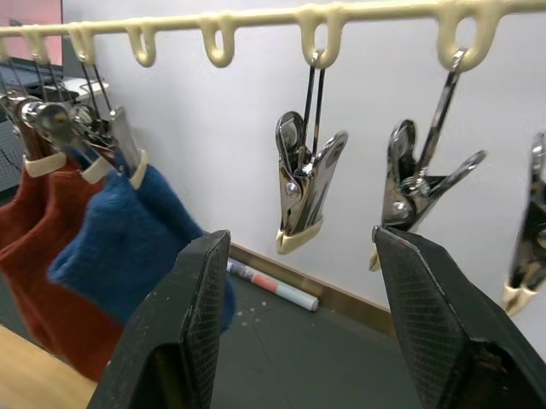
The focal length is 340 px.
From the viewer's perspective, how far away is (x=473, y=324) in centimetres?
6.1

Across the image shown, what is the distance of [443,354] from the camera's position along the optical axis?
0.07 m

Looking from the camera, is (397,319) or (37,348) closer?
(397,319)

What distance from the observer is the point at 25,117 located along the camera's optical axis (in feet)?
0.55

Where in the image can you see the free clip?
(300, 183)

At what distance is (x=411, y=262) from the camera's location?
7.9cm

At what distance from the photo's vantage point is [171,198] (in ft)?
0.67

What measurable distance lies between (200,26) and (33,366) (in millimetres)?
312

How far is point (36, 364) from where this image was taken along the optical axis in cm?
28.2

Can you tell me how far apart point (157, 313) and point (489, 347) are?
0.06m

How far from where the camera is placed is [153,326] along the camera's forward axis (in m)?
0.06

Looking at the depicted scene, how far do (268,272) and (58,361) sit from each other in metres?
0.90

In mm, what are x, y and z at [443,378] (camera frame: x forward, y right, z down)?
(66, 35, 36)

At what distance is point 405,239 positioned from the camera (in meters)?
0.09

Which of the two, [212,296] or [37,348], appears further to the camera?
[37,348]

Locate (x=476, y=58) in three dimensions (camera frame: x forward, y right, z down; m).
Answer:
(0.129, 0.081, -0.056)

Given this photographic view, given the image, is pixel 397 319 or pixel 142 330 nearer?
pixel 142 330

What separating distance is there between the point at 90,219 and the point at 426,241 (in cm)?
16.8
